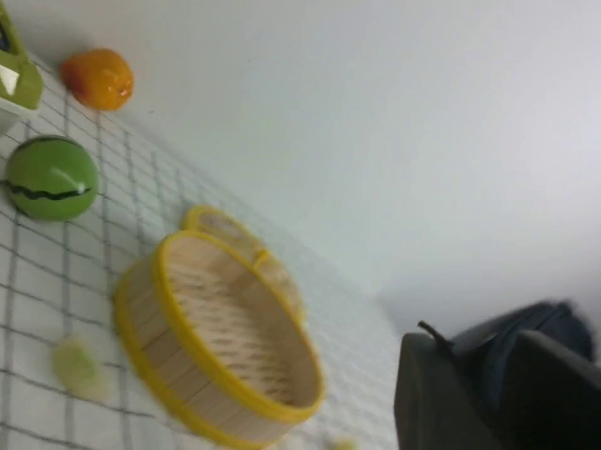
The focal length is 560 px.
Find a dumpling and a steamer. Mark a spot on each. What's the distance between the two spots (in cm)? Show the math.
Dumpling: at (79, 369), depth: about 42.5 cm
Steamer: at (163, 369), depth: about 46.9 cm
Gap across the image: about 5.7 cm
Depth gap = 46.9 - 42.5 = 4.4 cm
Distance = sqrt(gap across the image^2 + depth gap^2) = sqrt(5.7^2 + 4.4^2) = 7.2 cm
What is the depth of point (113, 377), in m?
0.447
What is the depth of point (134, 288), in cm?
50.2
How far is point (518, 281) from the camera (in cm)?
123.8
